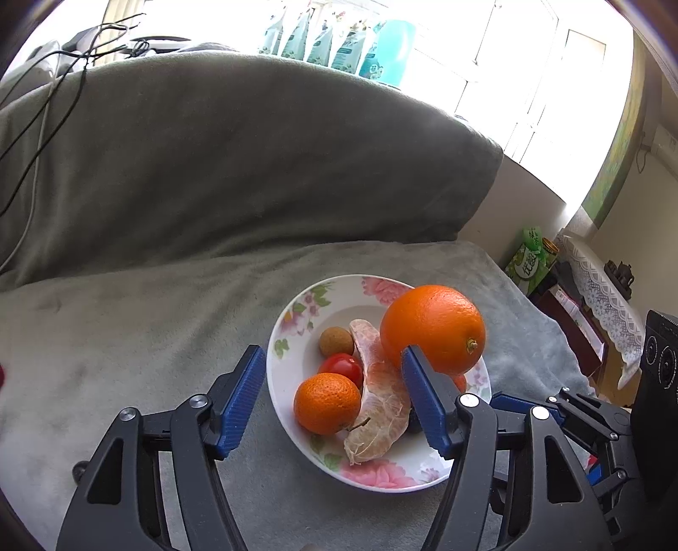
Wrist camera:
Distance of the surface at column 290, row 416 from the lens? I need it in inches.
About 5.2 inches.

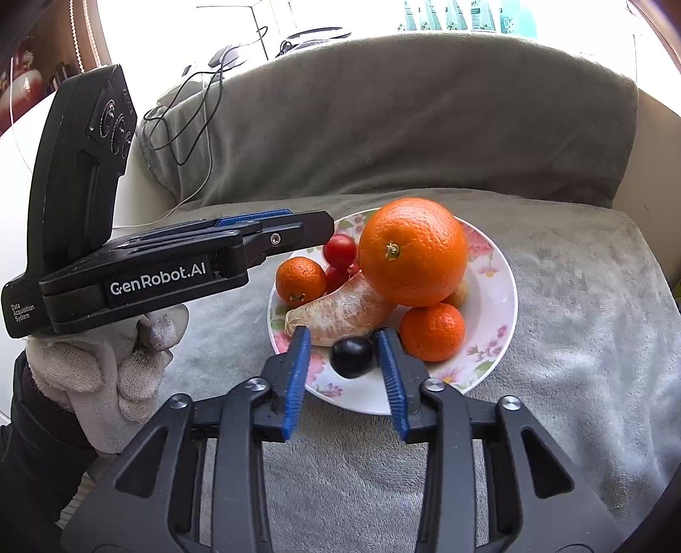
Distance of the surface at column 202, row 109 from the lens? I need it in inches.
About 12.1 inches.

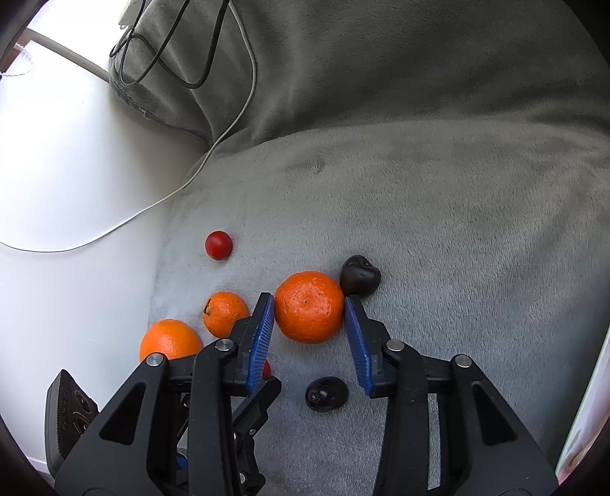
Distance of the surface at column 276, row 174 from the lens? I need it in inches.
About 7.7 inches.

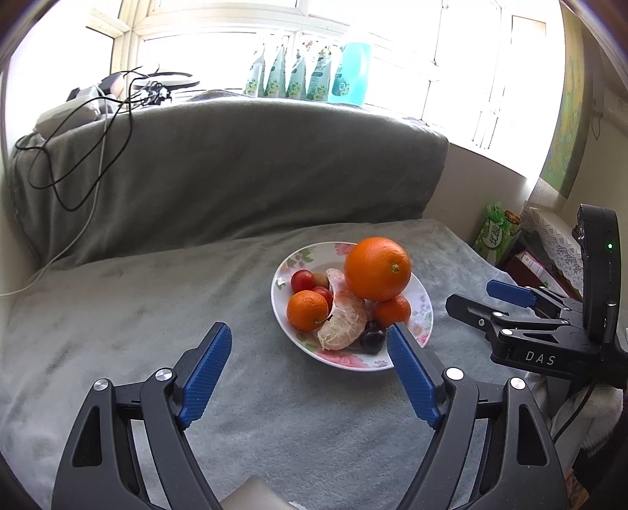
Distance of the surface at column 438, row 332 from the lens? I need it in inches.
About 10.0 inches.

